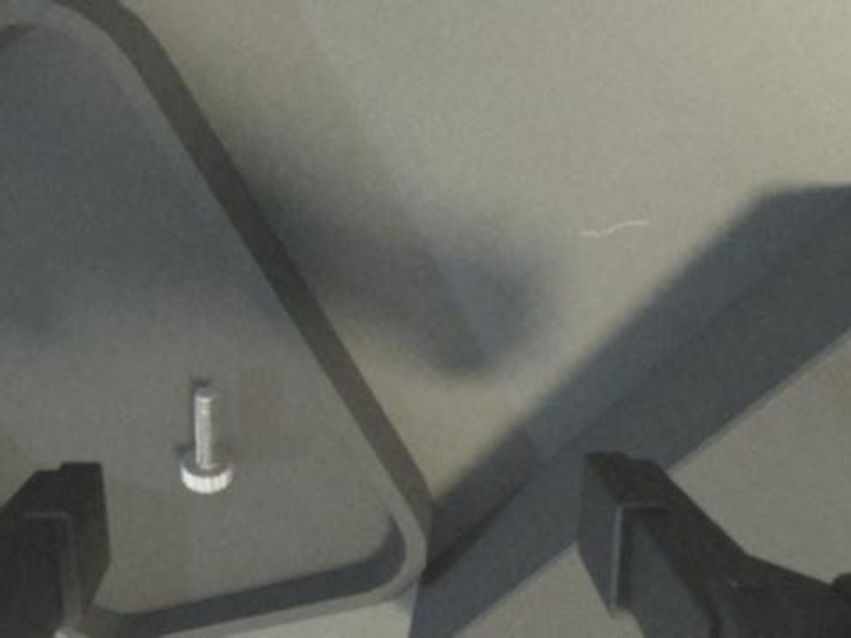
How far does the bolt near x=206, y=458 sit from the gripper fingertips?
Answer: approx 7.6 cm
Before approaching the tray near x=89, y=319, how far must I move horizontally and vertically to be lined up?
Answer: Needs 5.8 cm left and 1.1 cm up to point at the tray near x=89, y=319.
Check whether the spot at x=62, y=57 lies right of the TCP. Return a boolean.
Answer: False
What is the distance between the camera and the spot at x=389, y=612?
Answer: Approximately 23.6 cm.
